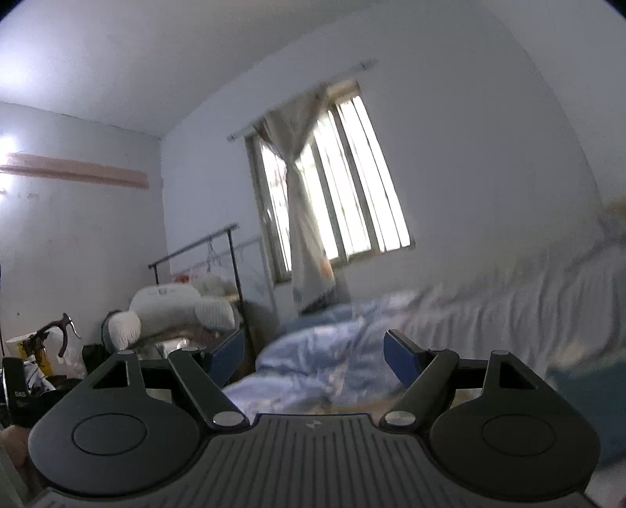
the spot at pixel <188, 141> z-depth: 7.7 feet.
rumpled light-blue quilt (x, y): <325, 352>
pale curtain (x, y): <301, 188>
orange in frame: False.
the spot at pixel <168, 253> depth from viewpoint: 8.0 feet.
